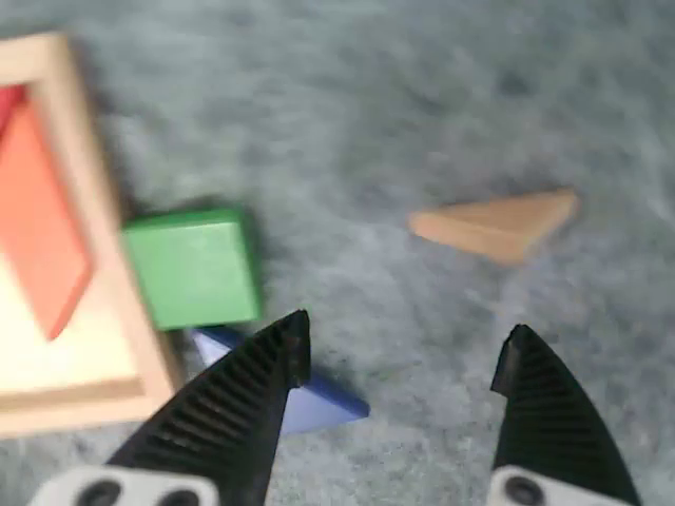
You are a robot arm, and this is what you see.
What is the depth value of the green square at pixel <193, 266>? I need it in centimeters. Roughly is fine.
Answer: 14 centimeters
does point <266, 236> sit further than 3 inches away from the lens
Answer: yep
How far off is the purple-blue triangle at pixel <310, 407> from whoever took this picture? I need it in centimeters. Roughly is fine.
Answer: 17 centimeters
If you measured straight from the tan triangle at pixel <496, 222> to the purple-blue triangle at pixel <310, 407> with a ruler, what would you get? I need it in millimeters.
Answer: 90 millimeters
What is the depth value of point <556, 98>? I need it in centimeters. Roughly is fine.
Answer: 13 centimeters
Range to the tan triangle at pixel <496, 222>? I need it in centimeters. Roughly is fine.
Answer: 13 centimeters
